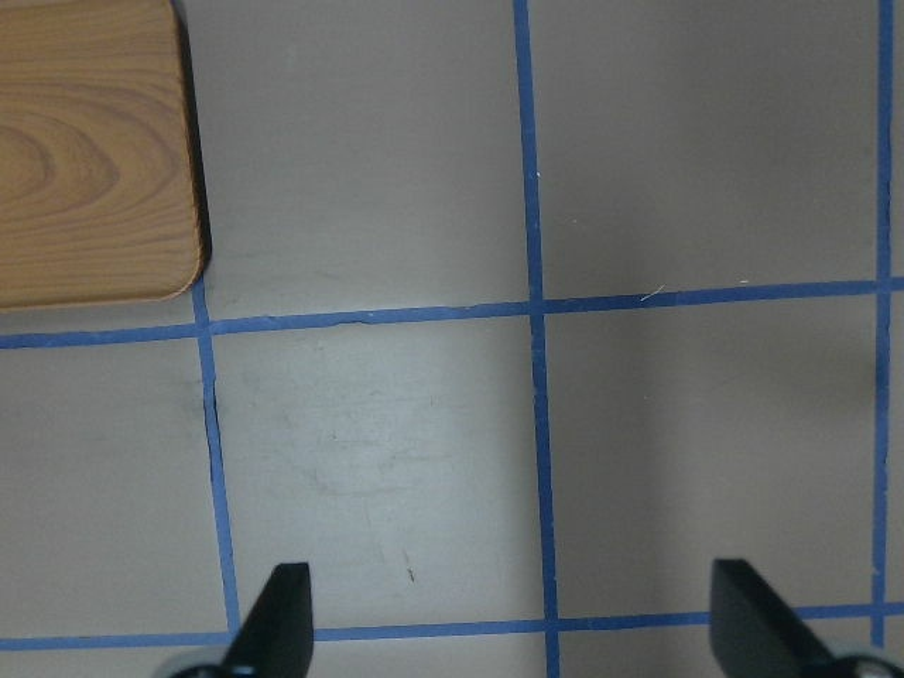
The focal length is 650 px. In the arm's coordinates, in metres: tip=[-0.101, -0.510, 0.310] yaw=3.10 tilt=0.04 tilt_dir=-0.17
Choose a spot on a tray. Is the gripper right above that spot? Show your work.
Tray: at (85, 157)
Going straight down, the gripper lands at: (491, 376)
Error right in the image ≈ -0.286 m
Error up in the image ≈ 0.160 m
Image right, in the arm's axes = (cos(yaw), sin(yaw)) = (cos(3.10), sin(3.10)) = (-0.999, 0.042)
Image up, in the arm's axes = (-sin(yaw), cos(yaw)) = (-0.042, -0.999)
Move = error right × image right + error up × image up = -0.286 × (-0.999, 0.042) + 0.160 × (-0.042, -0.999) = (0.279, -0.172) m
New position = tip + move = (-0.101, -0.510) + (0.279, -0.172) = (0.178, -0.682) m
Distance to move = √(0.279² + (-0.172)²) = 0.328 m
Lined up (within 0.02 m)? 0.328 ≥ 0.02, so no
